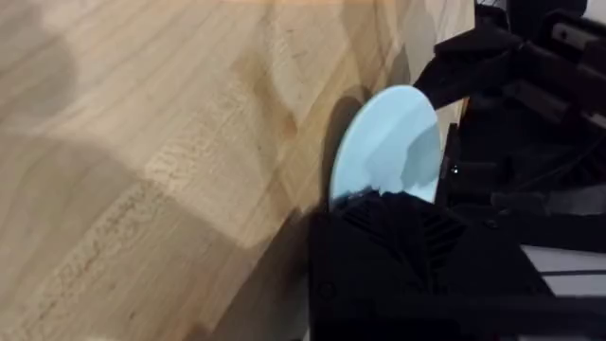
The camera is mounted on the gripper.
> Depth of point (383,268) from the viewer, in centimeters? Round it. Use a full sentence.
Relative to the camera, point (383,268) sits at a depth of 14cm.
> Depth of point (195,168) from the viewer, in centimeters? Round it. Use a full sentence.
Relative to the camera, point (195,168) sits at a depth of 11cm.
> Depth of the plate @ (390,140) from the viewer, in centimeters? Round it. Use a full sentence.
Relative to the camera, the plate @ (390,140) sits at a depth of 20cm.
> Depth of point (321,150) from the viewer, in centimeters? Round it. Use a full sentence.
Relative to the camera, point (321,150) sits at a depth of 17cm.
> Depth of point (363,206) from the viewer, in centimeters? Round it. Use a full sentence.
Relative to the camera, point (363,206) sits at a depth of 17cm.
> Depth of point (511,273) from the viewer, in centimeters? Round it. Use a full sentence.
Relative to the camera, point (511,273) sits at a depth of 14cm.
